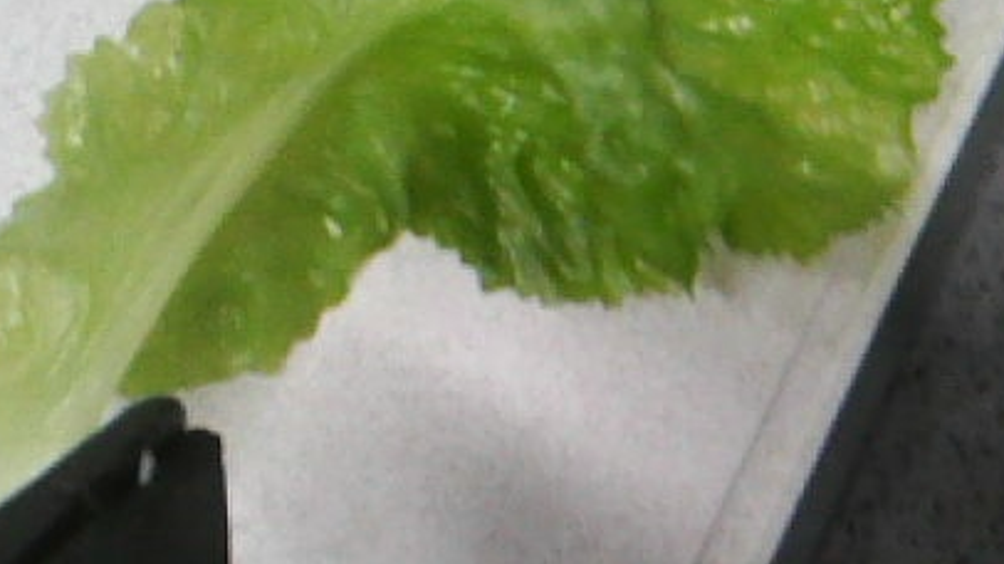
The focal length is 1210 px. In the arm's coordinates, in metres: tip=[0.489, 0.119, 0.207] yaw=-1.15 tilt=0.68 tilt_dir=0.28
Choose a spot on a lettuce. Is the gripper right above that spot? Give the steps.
Lettuce: at (572, 11)
Where the gripper would land: (573, 506)
Offset right in the picture ≈ -0.002 m
Offset up in the picture ≈ 0.070 m
Picture right, in the arm's axes = (cos(yaw), sin(yaw)) = (cos(-1.15), sin(-1.15)) = (0.408, -0.913)
Picture up, in the arm's axes = (-sin(yaw), cos(yaw)) = (0.913, 0.408)
Move = offset right × picture right + offset up × picture up = -0.002 × (0.408, -0.913) + 0.070 × (0.913, 0.408) = (0.063, 0.030) m
Goal = tip + move = (0.489, 0.119) + (0.063, 0.030) = (0.552, 0.149) m
Length of the move = √(0.063² + 0.030²) = 0.070 m
Lined up (within 0.02 m)? 0.070 ≥ 0.02, so no
